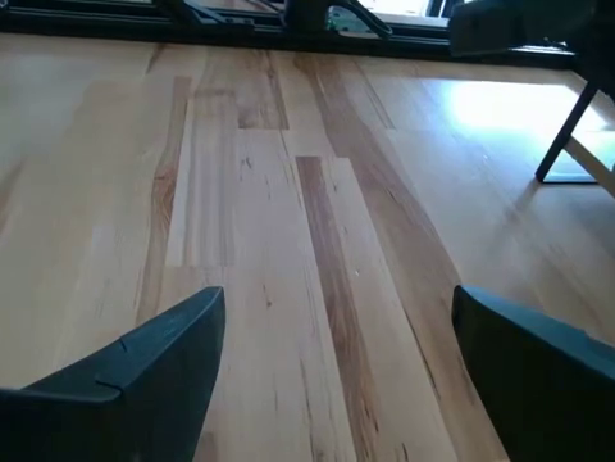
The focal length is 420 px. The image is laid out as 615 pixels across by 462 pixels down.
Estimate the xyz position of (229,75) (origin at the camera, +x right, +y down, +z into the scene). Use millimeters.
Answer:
(-79, -160, 426)

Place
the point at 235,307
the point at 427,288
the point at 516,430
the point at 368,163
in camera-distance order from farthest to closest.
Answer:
the point at 368,163 → the point at 427,288 → the point at 235,307 → the point at 516,430

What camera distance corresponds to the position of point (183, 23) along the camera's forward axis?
1.502ft

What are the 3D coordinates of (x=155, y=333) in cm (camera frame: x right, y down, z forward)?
(-2.8, 1.9, 7.6)

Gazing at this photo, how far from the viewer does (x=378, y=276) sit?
0.248 meters

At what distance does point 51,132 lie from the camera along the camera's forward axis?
0.314 m

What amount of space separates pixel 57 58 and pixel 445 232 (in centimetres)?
40.2

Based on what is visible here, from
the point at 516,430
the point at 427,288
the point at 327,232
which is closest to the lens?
the point at 516,430

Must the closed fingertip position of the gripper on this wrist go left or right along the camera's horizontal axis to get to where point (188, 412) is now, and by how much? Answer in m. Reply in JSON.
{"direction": "left", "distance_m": 0.033}

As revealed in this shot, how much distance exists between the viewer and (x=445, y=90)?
1.519 ft

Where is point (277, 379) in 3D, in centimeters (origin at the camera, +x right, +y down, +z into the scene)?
(-1.4, 6.9, 19.3)

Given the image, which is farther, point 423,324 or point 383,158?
point 383,158

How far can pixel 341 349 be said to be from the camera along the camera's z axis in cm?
20.9

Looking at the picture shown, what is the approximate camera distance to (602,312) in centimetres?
24.9

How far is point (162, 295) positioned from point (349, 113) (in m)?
0.257

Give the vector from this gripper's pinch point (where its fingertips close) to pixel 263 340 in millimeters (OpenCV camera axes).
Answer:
(-32, 36, 98)

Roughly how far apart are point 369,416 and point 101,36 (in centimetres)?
47.3

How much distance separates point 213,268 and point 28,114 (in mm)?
224

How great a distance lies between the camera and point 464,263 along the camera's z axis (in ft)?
0.870

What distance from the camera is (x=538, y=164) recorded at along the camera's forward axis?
367 millimetres

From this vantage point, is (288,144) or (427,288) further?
(288,144)

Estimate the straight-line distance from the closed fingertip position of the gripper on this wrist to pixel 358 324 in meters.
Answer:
0.118

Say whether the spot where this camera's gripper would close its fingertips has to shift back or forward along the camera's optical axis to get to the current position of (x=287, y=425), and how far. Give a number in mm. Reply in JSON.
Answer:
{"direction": "forward", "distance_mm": 69}

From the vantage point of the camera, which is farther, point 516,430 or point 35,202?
point 35,202

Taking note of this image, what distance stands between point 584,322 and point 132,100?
0.379m

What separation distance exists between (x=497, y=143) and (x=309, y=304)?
269mm

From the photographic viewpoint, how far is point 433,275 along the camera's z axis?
0.255 meters
